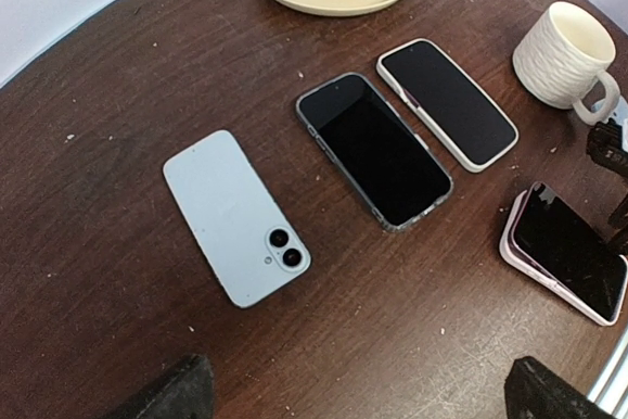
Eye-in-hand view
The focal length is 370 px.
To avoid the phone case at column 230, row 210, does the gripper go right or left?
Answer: Right.
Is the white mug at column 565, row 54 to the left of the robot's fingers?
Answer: Nope.
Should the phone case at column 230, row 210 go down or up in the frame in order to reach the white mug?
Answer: Up.
